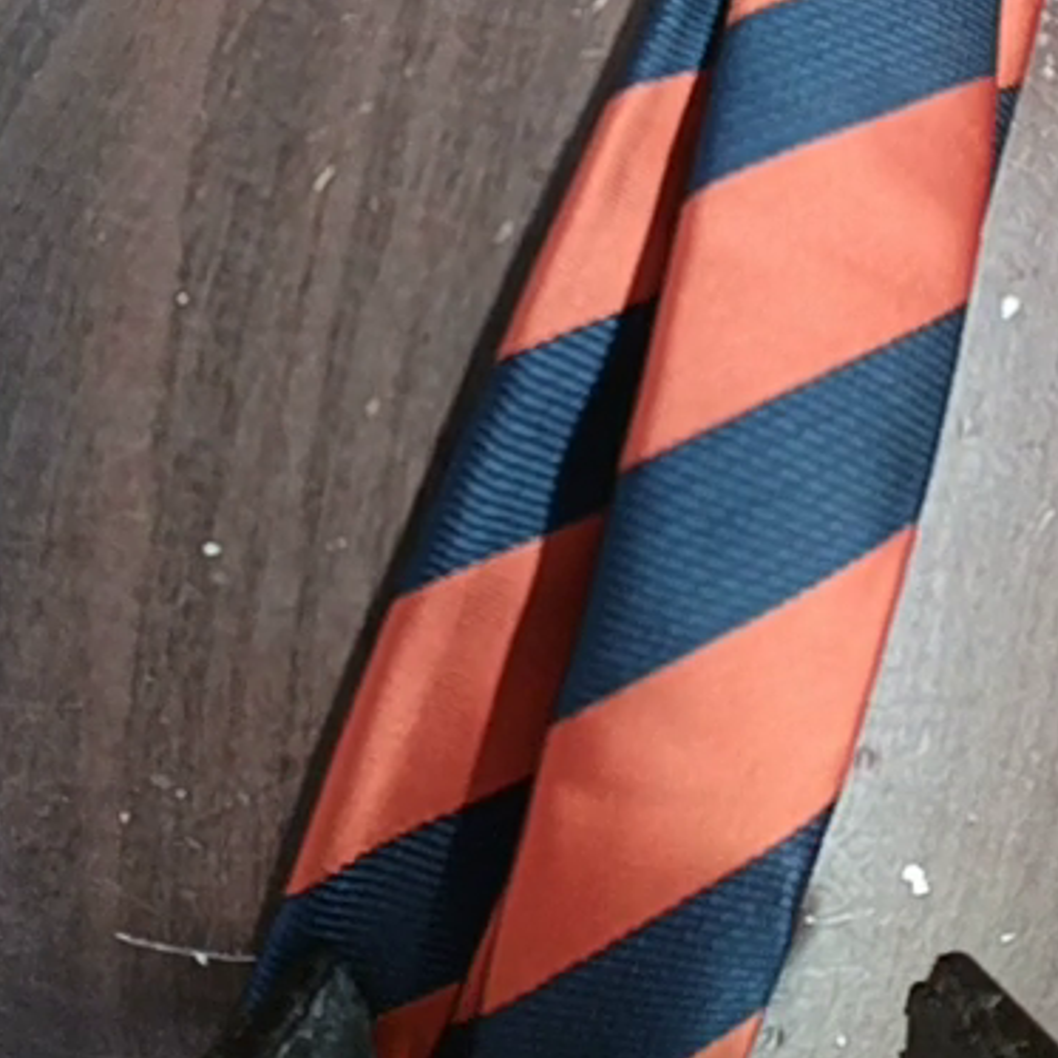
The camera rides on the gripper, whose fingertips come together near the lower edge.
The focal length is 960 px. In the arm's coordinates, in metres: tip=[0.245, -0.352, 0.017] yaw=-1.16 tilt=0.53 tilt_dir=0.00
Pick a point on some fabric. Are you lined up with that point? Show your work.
Fabric: at (588, 767)
Where the gripper would land: (639, 1009)
Offset right in the image ≈ -0.006 m
Offset up in the image ≈ 0.029 m
Image right, in the arm's axes = (cos(yaw), sin(yaw)) = (cos(-1.16), sin(-1.16)) = (0.399, -0.917)
Image up, in the arm's axes = (-sin(yaw), cos(yaw)) = (0.917, 0.399)
Move = offset right × image right + offset up × image up = -0.006 × (0.399, -0.917) + 0.029 × (0.917, 0.399) = (0.024, 0.017) m
Target = tip + move = (0.245, -0.352) + (0.024, 0.017) = (0.269, -0.335) m
Length of the move = √(0.024² + 0.017²) = 0.029 m
Lined up (within 0.02 m)? 0.029 ≥ 0.02, so no
